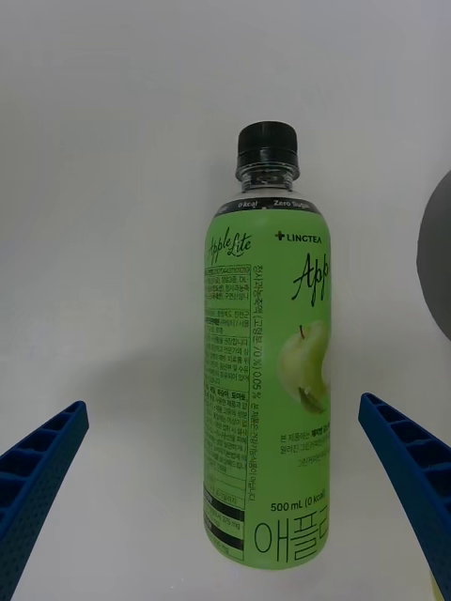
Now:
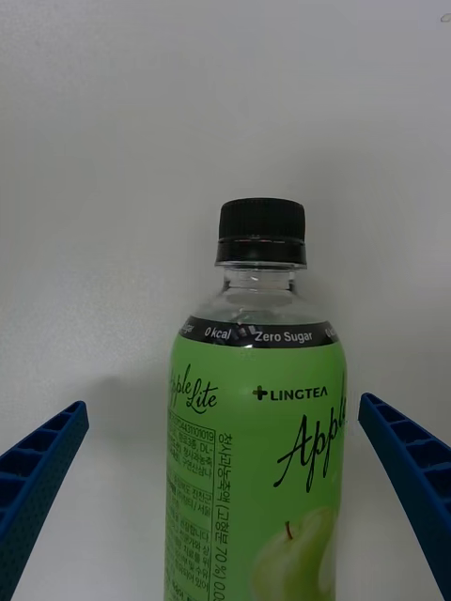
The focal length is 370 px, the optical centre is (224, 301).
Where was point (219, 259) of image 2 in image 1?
[240, 166]
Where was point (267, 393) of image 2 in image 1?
[284, 236]
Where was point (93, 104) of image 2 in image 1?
[133, 66]
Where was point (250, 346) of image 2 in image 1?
[271, 208]
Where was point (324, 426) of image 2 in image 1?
[320, 264]
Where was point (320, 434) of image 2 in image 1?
[318, 268]
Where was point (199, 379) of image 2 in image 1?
[237, 233]
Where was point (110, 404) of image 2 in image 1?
[148, 294]
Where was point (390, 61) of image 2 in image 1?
[342, 50]
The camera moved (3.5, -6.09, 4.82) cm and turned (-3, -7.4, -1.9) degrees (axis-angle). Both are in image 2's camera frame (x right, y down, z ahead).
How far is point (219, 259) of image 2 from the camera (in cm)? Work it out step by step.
Match in image 1: (240, 166)
Lens distortion: small
Corrected for the turn = (240, 166) rotated by (3, 7.4, 1.9) degrees = (294, 143)
Shift in y = 143 - 259 = -116 px
Pixels from centre = 143 - 301 = -158 px
Depth = (focal length * move down - pixels from centre * move ahead) / shift = (370 * (-6.09) - (-158) * 4.82) / (-116) = (-2253.3 - (-761.56)) / (-116) = -1491.74 / (-116) = 12.9 cm
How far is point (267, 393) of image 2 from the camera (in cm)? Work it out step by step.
Match in image 1: (284, 236)
Lens distortion: small
Corrected for the turn = (284, 236) rotated by (3, 7.4, 1.9) degrees = (338, 216)
Shift in y = 216 - 393 = -177 px
Pixels from centre = 216 - 301 = -85 px
Depth = (focal length * move down - pixels from centre * move ahead) / shift = (370 * (-6.09) - (-85) * 4.82) / (-177) = (-2253.3 - (-409.7)) / (-177) = -1843.6 / (-177) = 10.4 cm
